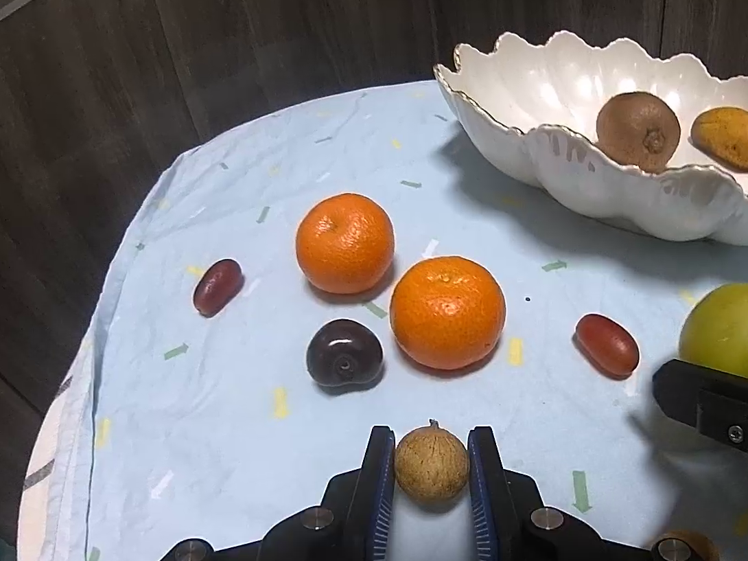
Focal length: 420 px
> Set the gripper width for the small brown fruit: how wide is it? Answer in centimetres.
2.2 centimetres
